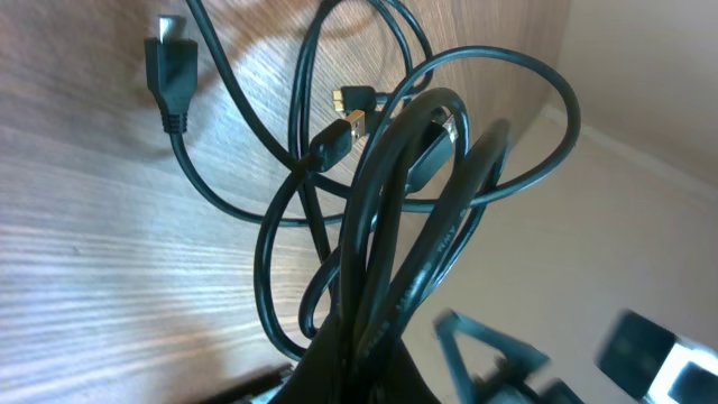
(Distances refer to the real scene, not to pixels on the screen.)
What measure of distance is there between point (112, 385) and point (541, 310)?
806mm

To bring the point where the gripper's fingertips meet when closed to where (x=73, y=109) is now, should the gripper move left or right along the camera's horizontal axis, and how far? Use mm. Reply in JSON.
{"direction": "left", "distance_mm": 123}

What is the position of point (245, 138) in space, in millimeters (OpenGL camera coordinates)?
(-75, 42, -239)

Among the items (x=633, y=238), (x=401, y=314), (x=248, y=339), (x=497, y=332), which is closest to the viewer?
(x=401, y=314)

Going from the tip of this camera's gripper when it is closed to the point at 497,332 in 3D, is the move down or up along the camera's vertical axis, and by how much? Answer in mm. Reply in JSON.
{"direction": "down", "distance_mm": 52}

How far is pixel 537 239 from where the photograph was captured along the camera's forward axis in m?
0.839

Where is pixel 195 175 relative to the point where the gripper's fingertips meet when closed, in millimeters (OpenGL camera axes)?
(-94, 50, -115)

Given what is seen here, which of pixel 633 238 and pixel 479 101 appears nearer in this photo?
pixel 479 101

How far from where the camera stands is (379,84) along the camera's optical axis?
12.41 inches

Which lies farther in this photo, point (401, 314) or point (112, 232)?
point (112, 232)

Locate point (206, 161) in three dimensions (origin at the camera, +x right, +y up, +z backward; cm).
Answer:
(-9.5, 2.6, -22.6)

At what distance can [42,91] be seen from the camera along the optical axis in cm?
14.4

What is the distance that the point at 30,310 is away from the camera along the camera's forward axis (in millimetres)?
197

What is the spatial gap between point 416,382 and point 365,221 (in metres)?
0.038

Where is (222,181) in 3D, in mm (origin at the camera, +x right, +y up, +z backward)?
(-93, 15, -246)

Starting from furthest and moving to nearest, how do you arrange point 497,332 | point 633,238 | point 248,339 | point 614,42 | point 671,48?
point 633,238 > point 614,42 > point 671,48 > point 248,339 > point 497,332

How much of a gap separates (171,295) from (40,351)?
7.8 centimetres

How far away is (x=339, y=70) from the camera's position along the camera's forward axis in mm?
267

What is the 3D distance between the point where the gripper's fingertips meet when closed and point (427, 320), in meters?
0.861

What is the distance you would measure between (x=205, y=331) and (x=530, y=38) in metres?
0.561

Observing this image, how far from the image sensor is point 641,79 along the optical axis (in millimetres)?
606

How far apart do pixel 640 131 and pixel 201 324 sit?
33.76 inches

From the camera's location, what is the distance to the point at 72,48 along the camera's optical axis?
14.3cm

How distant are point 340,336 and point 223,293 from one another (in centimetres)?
28.1

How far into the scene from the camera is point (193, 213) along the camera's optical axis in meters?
0.244

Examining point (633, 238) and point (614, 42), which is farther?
point (633, 238)

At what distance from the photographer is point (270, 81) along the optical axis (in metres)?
0.226
